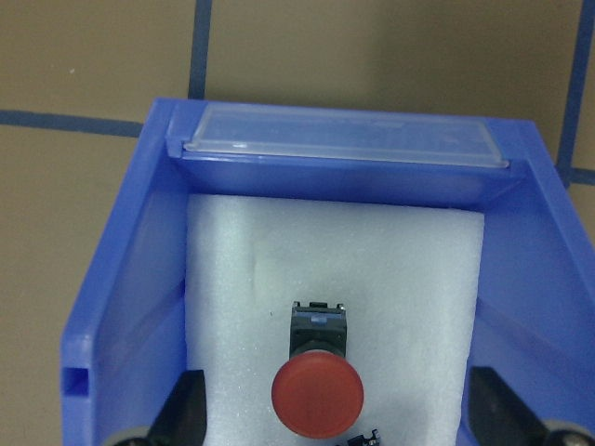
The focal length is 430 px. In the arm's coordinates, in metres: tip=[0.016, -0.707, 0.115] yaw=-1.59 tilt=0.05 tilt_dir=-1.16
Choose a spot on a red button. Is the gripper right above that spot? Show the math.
Red button: at (317, 386)
Spot straight below the gripper: (328, 360)
Error right in the picture ≈ -0.005 m
Error up in the picture ≈ -0.010 m
Picture right, in the arm's axes = (cos(yaw), sin(yaw)) = (cos(-1.59), sin(-1.59)) = (-0.019, -1.000)
Picture up, in the arm's axes = (-sin(yaw), cos(yaw)) = (1.000, -0.019)
Move = error right · picture right + error up · picture up = -0.005 · (-0.019, -1.000) + (-0.010) · (1.000, -0.019) = (-0.010, 0.005) m
Goal = tip + move = (0.016, -0.707) + (-0.010, 0.005) = (0.006, -0.702) m
Length of the move = √((-0.010)² + 0.005²) = 0.011 m
Lined up (within 0.02 m)? 0.011 < 0.02, so yes
